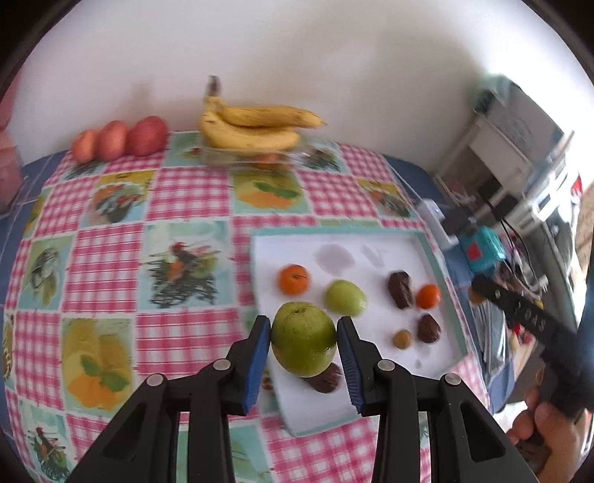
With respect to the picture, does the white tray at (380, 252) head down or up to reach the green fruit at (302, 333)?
Down

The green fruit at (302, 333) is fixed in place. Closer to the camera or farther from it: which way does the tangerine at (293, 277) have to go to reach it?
Closer

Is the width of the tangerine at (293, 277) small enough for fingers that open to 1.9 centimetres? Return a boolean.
False

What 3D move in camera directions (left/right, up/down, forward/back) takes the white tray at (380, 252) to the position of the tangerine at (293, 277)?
13.4 centimetres left; 3.2 centimetres down; 9.6 centimetres back

